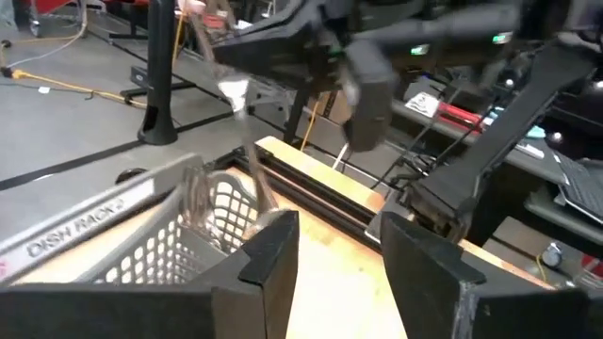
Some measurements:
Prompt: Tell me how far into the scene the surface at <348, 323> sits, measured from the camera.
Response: 38.0 cm

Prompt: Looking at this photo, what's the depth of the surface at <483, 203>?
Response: 74.1 cm

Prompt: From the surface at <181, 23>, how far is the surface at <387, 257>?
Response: 222.6 cm

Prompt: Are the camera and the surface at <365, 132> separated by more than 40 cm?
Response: No

